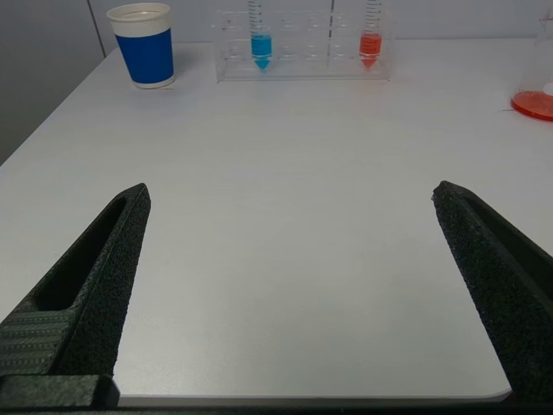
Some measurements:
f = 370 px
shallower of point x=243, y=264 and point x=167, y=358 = Point x=167, y=358
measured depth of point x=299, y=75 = 52.8cm
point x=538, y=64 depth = 41.3cm
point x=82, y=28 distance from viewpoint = 64.3cm
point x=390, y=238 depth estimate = 29.2cm
